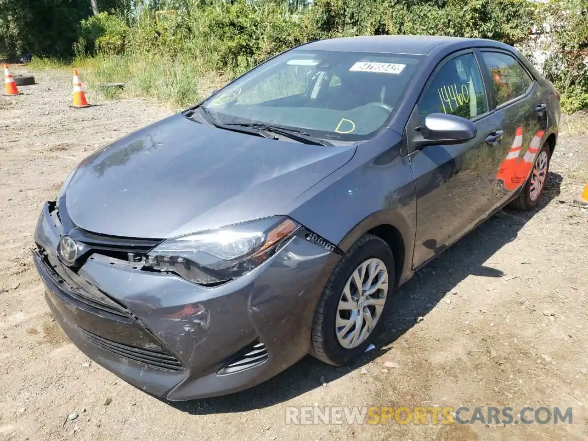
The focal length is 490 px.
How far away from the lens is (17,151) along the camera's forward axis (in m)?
6.85

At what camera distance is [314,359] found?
9.34 ft

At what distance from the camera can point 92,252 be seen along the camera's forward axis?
7.41 ft

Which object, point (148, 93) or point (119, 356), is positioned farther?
point (148, 93)

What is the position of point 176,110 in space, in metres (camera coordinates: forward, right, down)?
(9.42, -2.26, -2.10)

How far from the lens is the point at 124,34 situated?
17.5m

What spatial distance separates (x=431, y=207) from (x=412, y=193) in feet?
0.92

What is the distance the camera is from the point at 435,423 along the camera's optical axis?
2.42 meters

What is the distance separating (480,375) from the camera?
2740mm

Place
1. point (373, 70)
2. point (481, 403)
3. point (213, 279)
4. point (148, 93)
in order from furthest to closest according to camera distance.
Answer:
point (148, 93), point (373, 70), point (481, 403), point (213, 279)

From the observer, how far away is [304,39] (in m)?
11.7

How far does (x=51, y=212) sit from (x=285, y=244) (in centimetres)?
141

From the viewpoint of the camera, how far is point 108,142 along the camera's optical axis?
7.19 metres

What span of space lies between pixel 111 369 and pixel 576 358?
2578 mm

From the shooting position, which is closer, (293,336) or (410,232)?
(293,336)

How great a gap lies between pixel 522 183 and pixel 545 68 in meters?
5.79

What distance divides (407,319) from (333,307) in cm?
99

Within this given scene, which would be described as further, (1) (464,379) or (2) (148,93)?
(2) (148,93)

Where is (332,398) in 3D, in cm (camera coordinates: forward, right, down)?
(256, 20, 93)

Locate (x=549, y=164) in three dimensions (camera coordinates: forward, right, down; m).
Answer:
(5.71, 2.97, -0.65)

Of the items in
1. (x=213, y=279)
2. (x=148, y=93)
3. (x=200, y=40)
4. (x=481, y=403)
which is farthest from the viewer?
(x=200, y=40)

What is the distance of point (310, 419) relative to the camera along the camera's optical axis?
8.01 feet

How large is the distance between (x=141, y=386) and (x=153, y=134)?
165 centimetres
